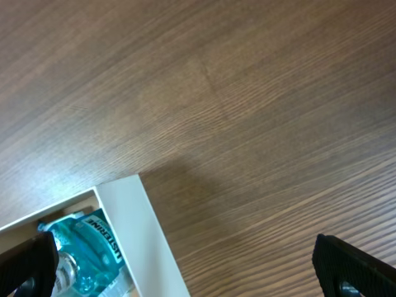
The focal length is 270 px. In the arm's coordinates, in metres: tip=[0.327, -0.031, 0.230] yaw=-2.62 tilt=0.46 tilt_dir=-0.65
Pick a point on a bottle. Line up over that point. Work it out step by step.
Bottle: at (87, 242)
Spot straight below the gripper: (230, 174)
Gap right in the picture: about -0.121 m
Gap up in the picture: about -0.053 m
Picture right, in the arm's axes = (cos(yaw), sin(yaw)) = (cos(-2.62), sin(-2.62)) = (-0.867, -0.498)
Picture up, in the arm's axes = (-sin(yaw), cos(yaw)) = (0.498, -0.867)
Move = gap right * picture right + gap up * picture up = -0.121 * (-0.867, -0.498) + (-0.053) * (0.498, -0.867) = (0.079, 0.106) m
Goal = tip + move = (0.327, -0.031) + (0.079, 0.106) = (0.406, 0.075) m
Distance to move = sqrt(0.079^2 + 0.106^2) = 0.132 m
Lined up already (within 0.02 m)? 0.132 >= 0.02, so no
